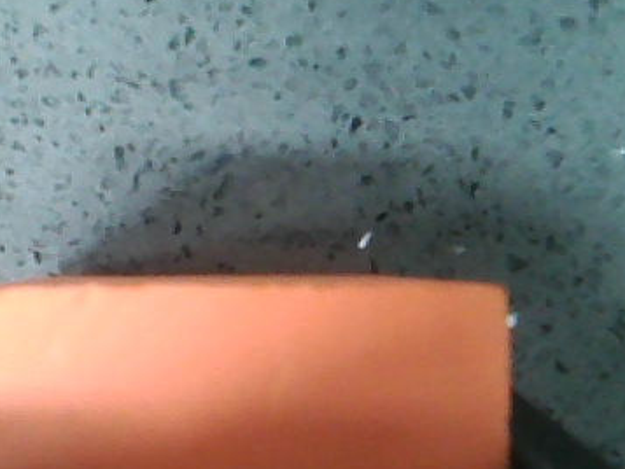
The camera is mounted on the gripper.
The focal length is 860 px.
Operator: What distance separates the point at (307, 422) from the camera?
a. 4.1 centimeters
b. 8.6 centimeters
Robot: b
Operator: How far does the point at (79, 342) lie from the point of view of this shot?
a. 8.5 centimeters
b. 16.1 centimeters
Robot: a
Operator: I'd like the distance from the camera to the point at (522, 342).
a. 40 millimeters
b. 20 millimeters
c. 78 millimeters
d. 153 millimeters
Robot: d
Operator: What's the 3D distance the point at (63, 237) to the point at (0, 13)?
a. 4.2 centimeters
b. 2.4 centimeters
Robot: a
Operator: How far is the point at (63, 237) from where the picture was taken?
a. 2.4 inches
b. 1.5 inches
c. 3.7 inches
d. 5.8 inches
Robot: d
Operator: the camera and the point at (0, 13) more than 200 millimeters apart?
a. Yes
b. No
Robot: b
